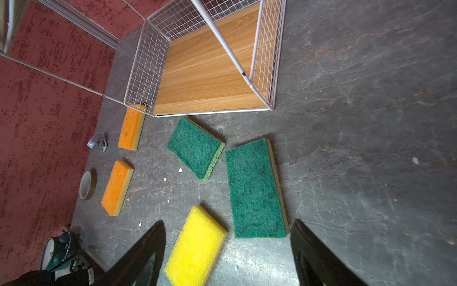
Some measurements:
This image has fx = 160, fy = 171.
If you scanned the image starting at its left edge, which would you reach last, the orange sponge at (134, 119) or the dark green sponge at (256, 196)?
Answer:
The dark green sponge
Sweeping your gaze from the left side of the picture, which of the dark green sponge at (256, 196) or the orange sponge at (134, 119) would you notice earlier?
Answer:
The orange sponge
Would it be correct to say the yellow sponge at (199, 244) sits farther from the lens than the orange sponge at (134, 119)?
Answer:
No
